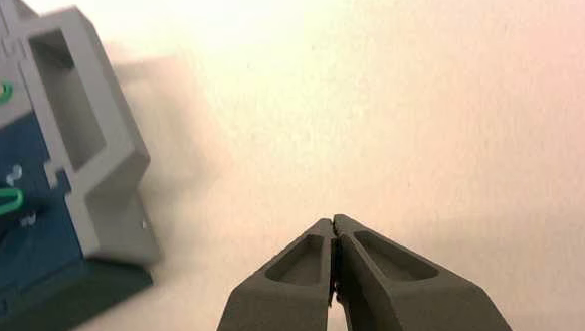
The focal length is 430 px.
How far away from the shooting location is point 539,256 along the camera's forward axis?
27.1 cm

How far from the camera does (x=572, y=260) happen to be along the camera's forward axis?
26.7 centimetres

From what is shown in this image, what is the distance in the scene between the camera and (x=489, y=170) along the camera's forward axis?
0.291 m

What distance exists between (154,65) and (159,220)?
0.130 m

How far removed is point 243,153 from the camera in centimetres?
32.3

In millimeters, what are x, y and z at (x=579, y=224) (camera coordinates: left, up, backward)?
(-188, -39, -272)

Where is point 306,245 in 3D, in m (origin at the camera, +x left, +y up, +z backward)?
(-0.004, -0.020, -0.110)

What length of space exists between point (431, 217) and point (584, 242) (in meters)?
0.097

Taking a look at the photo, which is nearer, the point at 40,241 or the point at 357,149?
the point at 40,241

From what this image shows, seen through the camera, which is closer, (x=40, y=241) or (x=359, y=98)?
(x=40, y=241)

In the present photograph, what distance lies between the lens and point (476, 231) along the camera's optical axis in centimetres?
28.1

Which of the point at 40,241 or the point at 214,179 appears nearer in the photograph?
the point at 40,241

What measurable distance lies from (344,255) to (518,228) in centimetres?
20.7

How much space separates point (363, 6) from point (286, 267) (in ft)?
0.973

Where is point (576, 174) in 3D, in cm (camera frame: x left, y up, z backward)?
(-19.3, -0.6, -28.1)

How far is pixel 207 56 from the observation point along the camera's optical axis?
0.352m

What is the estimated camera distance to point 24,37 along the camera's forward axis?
274 mm

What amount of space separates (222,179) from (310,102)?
0.088m

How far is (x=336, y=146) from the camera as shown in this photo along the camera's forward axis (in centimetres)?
31.3

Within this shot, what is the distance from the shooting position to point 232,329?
73mm

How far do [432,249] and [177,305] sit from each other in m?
0.178
